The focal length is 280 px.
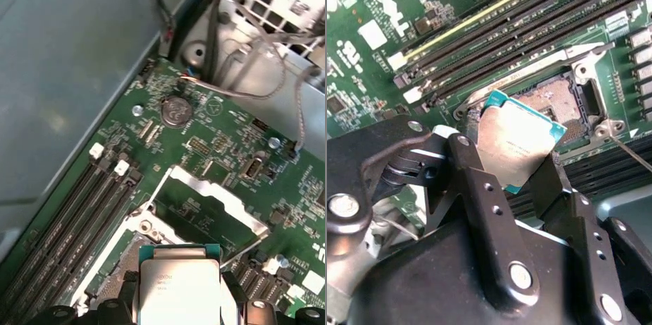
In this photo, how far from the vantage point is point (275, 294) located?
0.18 metres

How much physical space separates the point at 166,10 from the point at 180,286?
0.15m

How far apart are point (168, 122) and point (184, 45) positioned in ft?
0.24

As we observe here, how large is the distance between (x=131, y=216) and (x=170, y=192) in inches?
1.26

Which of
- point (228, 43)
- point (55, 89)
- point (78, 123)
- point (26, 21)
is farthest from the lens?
point (228, 43)

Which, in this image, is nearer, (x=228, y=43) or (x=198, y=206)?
(x=198, y=206)

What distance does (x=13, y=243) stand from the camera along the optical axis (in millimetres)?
195

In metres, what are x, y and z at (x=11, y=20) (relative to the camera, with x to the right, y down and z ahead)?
(-0.047, -0.044, 0.086)

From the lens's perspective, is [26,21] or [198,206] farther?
[198,206]

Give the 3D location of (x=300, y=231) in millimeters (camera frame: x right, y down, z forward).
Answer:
(97, 48, 193)

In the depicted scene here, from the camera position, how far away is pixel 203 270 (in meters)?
0.14

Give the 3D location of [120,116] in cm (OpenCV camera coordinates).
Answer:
(-3.0, -3.4, 20.4)

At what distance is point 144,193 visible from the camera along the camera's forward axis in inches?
7.76

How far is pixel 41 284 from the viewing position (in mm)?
190

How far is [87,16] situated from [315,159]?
0.17 m

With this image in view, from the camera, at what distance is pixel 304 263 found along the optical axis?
0.19m

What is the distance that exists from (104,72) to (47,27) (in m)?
0.07

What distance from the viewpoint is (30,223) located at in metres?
0.20

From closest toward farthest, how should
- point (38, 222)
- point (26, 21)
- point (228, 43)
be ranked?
1. point (26, 21)
2. point (38, 222)
3. point (228, 43)

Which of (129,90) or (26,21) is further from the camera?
(129,90)

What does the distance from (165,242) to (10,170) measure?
4.06 inches

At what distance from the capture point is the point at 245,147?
0.655ft

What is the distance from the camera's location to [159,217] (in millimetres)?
195
